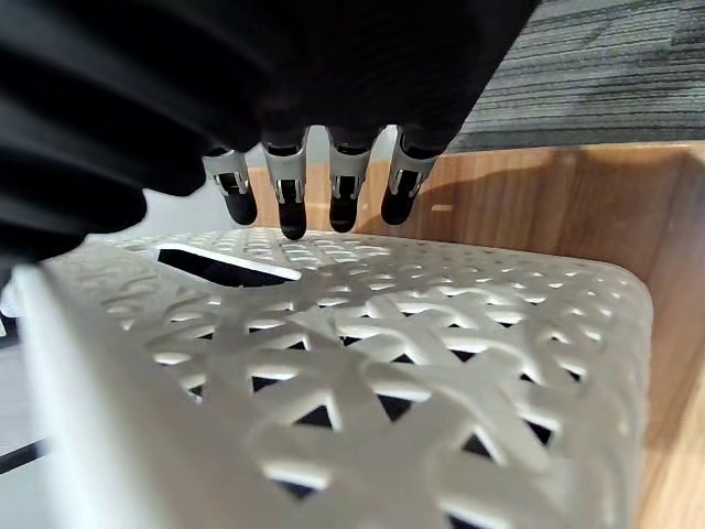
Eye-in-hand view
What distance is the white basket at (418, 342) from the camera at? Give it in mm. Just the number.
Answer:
61
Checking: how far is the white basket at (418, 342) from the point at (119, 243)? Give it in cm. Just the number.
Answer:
22.9
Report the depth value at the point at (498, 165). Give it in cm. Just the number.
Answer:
19.6
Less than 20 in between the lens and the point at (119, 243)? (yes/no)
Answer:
Yes
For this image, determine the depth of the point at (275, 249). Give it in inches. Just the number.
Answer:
6.9
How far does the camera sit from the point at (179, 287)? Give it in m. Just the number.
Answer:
0.088
